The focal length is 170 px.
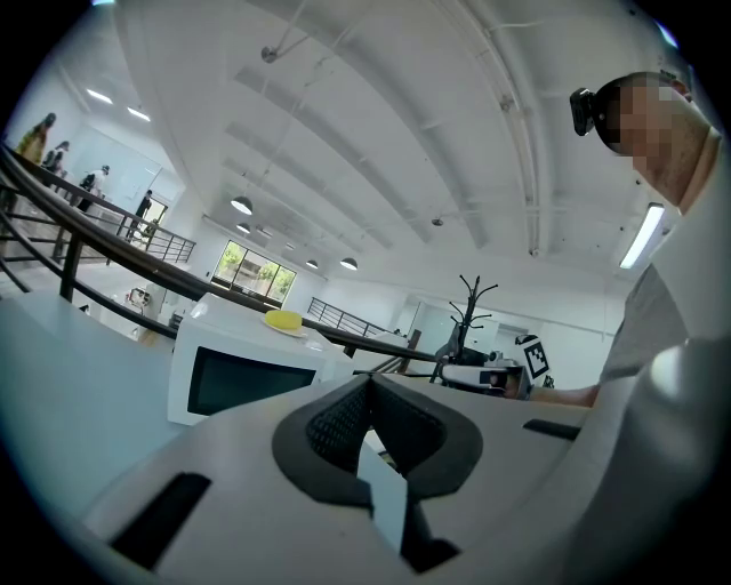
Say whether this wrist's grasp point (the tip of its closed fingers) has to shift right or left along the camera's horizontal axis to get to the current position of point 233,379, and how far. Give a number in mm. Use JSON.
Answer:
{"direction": "left", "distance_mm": 290}

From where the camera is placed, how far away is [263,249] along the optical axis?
6126mm

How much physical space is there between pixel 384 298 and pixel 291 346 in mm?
5028

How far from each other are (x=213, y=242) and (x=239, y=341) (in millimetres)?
7740

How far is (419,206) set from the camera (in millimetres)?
3418

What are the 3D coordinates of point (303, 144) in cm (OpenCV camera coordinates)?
(-127.3, -290.2, 270.7)

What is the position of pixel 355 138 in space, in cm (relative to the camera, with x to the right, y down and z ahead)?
(-19.6, -255.5, 235.1)

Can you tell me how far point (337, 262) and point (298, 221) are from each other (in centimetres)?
216.2

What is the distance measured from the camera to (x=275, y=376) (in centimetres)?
34.5

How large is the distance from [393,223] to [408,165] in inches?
67.62

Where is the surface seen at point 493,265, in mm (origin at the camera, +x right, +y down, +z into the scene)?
(2847, -559, 3365)

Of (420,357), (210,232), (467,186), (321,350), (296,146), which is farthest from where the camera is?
(210,232)

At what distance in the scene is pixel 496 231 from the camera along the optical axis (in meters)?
2.891

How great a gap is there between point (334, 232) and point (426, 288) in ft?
11.474

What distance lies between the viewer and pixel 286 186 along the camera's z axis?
4091 millimetres

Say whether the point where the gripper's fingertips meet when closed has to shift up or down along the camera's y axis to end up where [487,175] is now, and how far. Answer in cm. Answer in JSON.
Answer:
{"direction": "up", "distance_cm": 174.2}

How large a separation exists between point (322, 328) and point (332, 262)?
635.0cm

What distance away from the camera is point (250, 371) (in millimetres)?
308

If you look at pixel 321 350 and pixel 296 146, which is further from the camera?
pixel 296 146

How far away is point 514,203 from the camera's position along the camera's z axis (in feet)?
6.857

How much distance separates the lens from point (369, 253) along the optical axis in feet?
20.878

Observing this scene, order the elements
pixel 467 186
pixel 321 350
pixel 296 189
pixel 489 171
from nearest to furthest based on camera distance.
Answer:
pixel 321 350 < pixel 489 171 < pixel 467 186 < pixel 296 189

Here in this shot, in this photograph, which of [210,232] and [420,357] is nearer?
[420,357]

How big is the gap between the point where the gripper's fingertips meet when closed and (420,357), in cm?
152.2

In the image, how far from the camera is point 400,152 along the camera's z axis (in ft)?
7.616

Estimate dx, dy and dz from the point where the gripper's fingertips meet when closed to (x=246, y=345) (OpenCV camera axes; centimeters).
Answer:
(-25.5, 5.9, 19.1)

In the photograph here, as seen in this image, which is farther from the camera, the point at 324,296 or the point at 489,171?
the point at 324,296
